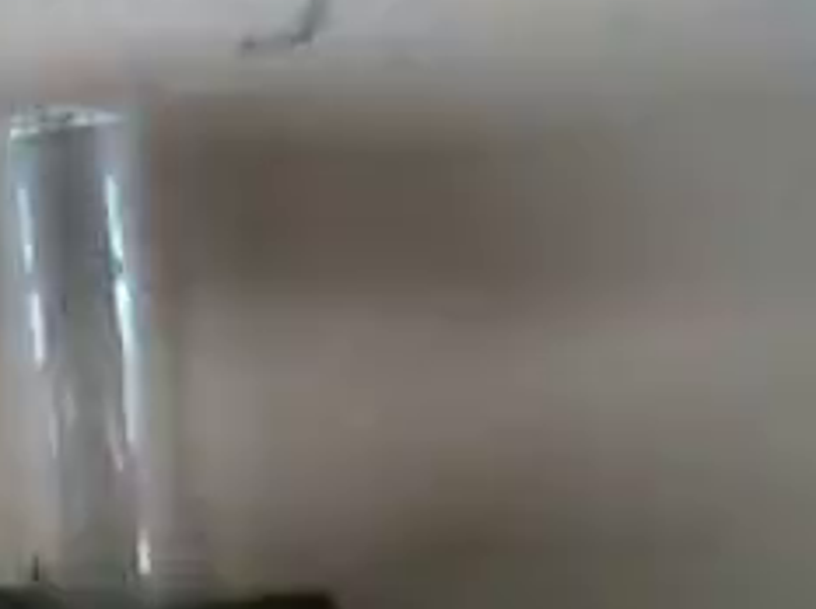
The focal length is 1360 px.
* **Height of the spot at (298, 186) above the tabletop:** 0.00 m.
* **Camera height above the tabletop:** 0.16 m.
